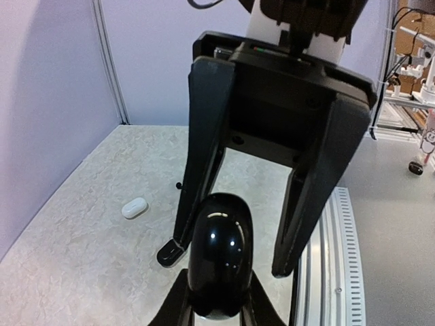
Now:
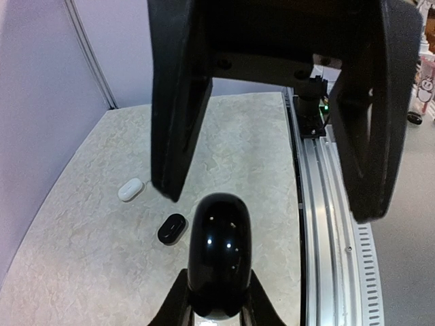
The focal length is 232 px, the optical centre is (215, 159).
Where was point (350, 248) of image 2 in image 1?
[340, 289]
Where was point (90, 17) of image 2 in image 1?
[116, 30]
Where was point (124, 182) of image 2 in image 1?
[128, 199]
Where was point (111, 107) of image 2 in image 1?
[123, 122]
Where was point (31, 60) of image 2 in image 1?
[54, 63]
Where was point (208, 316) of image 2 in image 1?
on the gripper
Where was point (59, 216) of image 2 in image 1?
[59, 222]
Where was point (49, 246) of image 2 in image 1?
[45, 248]
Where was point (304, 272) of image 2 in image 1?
[294, 307]
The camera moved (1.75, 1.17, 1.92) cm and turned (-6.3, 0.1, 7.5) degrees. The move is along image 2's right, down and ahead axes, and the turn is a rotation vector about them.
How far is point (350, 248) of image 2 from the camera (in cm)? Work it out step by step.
In image 1: (340, 289)
Lens distortion: too large to triangulate
Estimated depth ≈ 33.8 cm
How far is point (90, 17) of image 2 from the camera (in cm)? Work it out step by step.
In image 1: (116, 30)
Lens distortion: too large to triangulate
Estimated depth ≈ 67.1 cm
